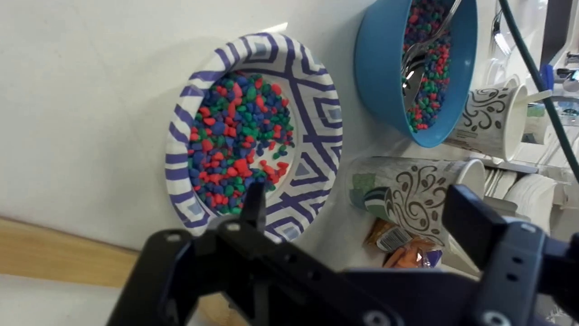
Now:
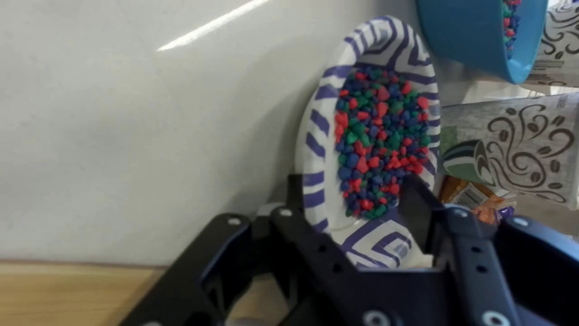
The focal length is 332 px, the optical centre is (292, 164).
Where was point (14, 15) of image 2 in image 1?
[38, 74]
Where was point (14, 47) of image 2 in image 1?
[34, 92]
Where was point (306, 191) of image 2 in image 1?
moved
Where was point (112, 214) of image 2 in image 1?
[77, 201]
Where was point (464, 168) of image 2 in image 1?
[379, 209]
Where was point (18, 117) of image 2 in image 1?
[28, 133]
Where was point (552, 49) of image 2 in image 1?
[469, 122]
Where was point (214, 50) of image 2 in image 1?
[169, 100]
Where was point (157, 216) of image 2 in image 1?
[109, 208]
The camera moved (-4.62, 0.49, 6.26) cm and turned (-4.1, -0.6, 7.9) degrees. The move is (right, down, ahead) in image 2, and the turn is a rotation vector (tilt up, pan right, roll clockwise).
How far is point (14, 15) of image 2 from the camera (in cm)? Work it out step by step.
Same point in image 1: (38, 74)
Lens distortion: small
Corrected for the turn = (38, 74) rotated by (4.1, 0.6, -7.9) degrees = (27, 85)
Shift in y = 85 - 15 = 70 px
Pixels from centre = 85 - 164 = -79 px
Depth = (focal length * move down - pixels from centre * move ahead) / shift = (332 * 0.49 - (-79) * 6.26) / 70 = (162.68 - (-494.54)) / 70 = 657.22 / 70 = 9.4 cm
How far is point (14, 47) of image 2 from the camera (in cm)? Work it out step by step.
Same point in image 1: (34, 92)
Lens distortion: small
Corrected for the turn = (34, 92) rotated by (4.1, 0.6, -7.9) degrees = (27, 104)
Shift in y = 104 - 47 = 57 px
Pixels from centre = 104 - 164 = -60 px
Depth = (focal length * move down - pixels from centre * move ahead) / shift = (332 * 0.49 - (-60) * 6.26) / 57 = (162.68 - (-375.6)) / 57 = 538.28 / 57 = 9.4 cm
